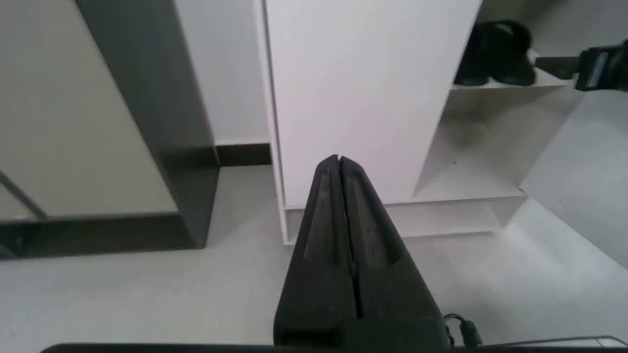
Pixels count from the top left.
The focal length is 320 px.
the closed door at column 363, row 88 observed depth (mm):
432
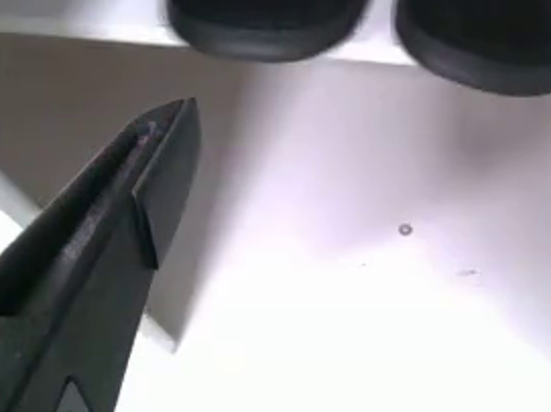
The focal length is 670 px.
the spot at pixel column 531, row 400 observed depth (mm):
385
